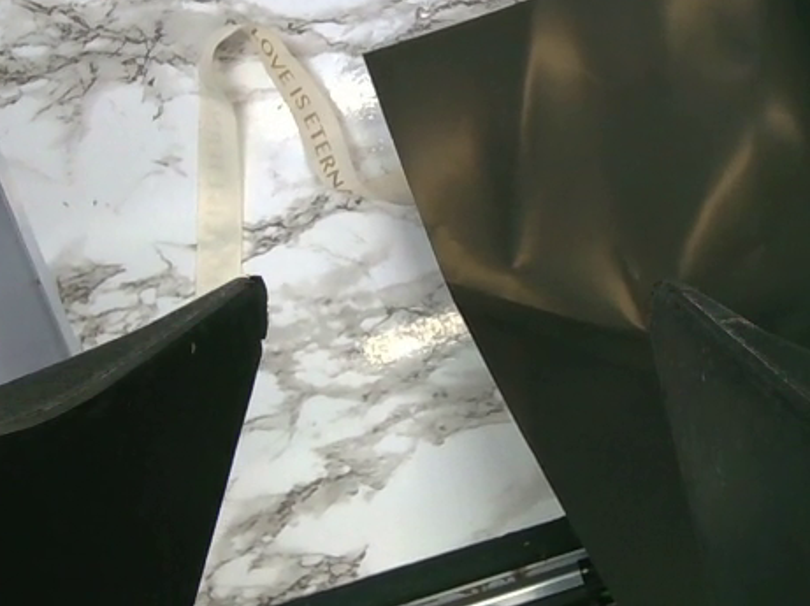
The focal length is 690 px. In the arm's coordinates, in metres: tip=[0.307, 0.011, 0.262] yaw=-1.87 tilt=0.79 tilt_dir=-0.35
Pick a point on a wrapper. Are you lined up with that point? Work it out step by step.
Wrapper: at (761, 129)
Spot straight below the gripper: (451, 206)
Offset right in the picture ≈ 0.175 m
Offset up in the picture ≈ 0.040 m
Picture right, in the arm's axes = (cos(yaw), sin(yaw)) = (cos(-1.87), sin(-1.87)) = (-0.295, -0.956)
Picture up, in the arm's axes = (-sin(yaw), cos(yaw)) = (0.956, -0.295)
Move = offset right × picture right + offset up × picture up = 0.175 × (-0.295, -0.956) + 0.040 × (0.956, -0.295) = (-0.013, -0.179) m
Goal = tip + move = (0.307, 0.011) + (-0.013, -0.179) = (0.294, -0.168) m
Distance to move = √((-0.013)² + (-0.179)²) = 0.179 m
Lined up (within 0.02 m)? 0.179 ≥ 0.02, so no
